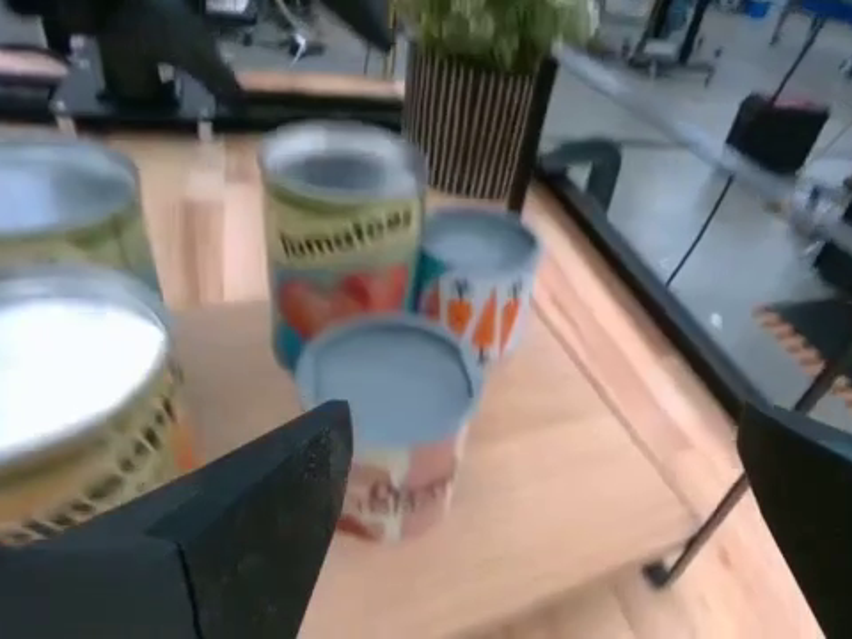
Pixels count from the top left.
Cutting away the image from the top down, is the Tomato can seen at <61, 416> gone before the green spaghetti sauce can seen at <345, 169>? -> no
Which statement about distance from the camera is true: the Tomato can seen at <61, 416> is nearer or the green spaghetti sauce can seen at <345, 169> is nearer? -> the Tomato can is nearer
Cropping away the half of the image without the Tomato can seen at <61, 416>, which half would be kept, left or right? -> left
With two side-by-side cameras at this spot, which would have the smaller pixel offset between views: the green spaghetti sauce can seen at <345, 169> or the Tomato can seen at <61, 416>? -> the green spaghetti sauce can
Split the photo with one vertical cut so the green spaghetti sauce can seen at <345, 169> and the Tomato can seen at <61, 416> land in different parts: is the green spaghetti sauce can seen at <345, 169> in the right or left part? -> right
